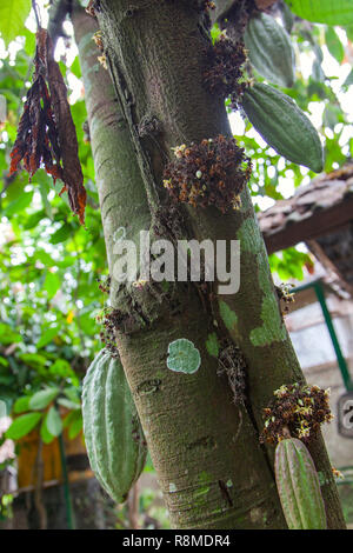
The green cacao pod at <112, 427>, length end to end? Use a full sentence.
=> Taking its longest dimension, the green cacao pod at <112, 427> measures about 19.7cm.
Tell me how wide the green moss-covered trunk at <175, 311> is. Use a full sentence.
=> Width-wise, the green moss-covered trunk at <175, 311> comes in at 17.8cm.
distance from the green moss-covered trunk at <175, 311> to the green cacao pod at <112, 427>? Use a full sentence.
=> The Euclidean distance from the green moss-covered trunk at <175, 311> to the green cacao pod at <112, 427> measures 21.4cm.
